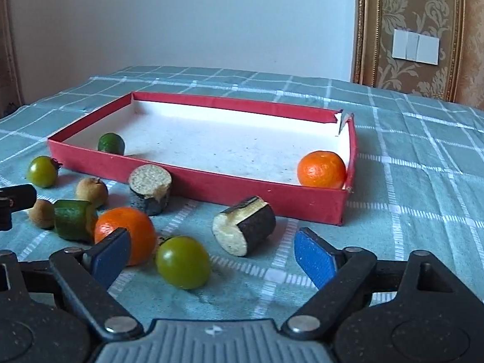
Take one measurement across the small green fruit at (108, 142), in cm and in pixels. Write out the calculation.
Real span ≈ 2.9 cm
Endpoints: (98, 140), (125, 145)
Span in the image = √((125 - 98)² + (145 - 140)²) = 27 px
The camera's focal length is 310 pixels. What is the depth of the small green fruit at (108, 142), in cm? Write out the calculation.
Distance = focal length × real span / span in the image = 310 × 2.9 / 27 = 33.3 cm
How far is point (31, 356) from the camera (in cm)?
4.1
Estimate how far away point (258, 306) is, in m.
0.17
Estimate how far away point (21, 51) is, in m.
1.01
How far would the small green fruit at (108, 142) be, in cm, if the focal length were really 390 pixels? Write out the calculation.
Distance = focal length × real span / span in the image = 390 × 2.9 / 27 = 41.9 cm
